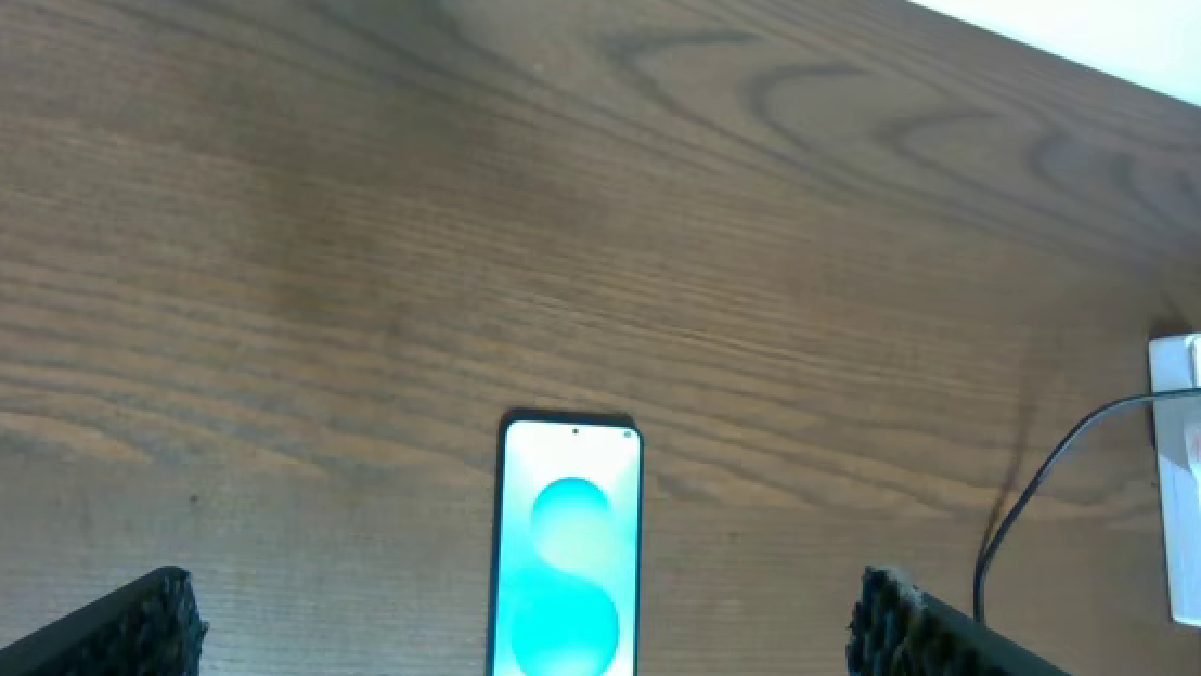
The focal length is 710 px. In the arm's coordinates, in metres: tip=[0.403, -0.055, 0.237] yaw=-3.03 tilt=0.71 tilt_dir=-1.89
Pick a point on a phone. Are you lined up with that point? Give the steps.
Phone: pixel (569, 473)
Where the gripper would land if lowered straight down: (354, 531)
Offset right in the image ≈ 0.101 m
Offset up in the image ≈ 0.028 m
Image right, in the arm's axes = (cos(yaw), sin(yaw)) = (cos(-3.03), sin(-3.03)) = (-0.994, -0.111)
Image up, in the arm's axes = (-sin(yaw), cos(yaw)) = (0.111, -0.994)
Move = offset right × image right + offset up × image up = 0.101 × (-0.994, -0.111) + 0.028 × (0.111, -0.994) = (-0.097, -0.039) m
Goal = tip + move = (0.403, -0.055) + (-0.097, -0.039) = (0.306, -0.094) m
Distance to move = √((-0.097)² + (-0.039)²) = 0.105 m
Lined up (within 0.02 m)? 0.105 ≥ 0.02, so no
